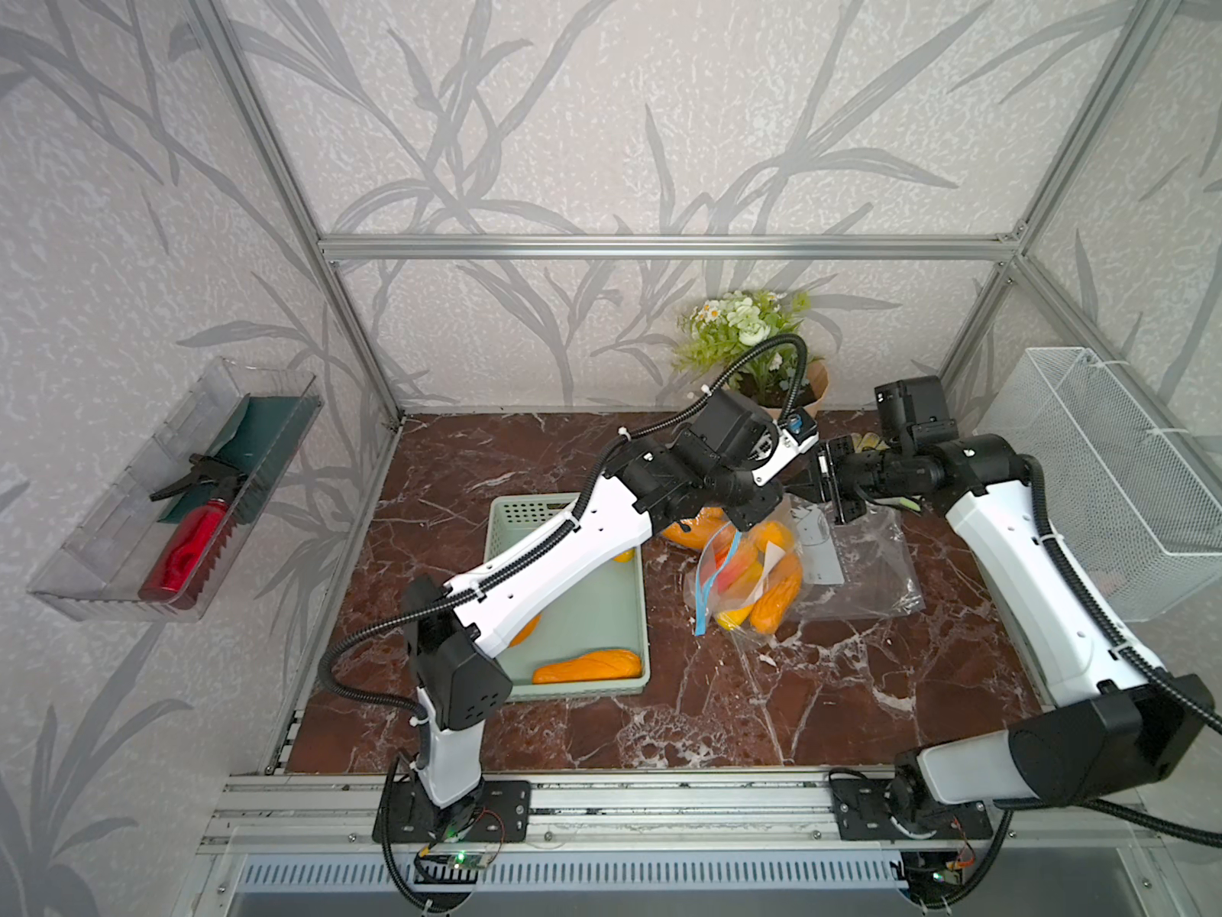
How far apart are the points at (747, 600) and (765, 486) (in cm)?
24.3
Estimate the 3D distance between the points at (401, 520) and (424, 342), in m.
0.36
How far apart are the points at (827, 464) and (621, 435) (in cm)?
26.1
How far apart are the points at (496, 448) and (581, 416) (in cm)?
19.6
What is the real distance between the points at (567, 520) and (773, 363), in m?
0.67
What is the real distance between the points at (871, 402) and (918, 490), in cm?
78.2
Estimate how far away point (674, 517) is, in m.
0.52
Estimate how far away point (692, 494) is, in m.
0.51
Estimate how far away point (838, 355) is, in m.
1.17
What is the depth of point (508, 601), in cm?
46.0
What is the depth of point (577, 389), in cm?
122.5
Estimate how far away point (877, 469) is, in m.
0.62
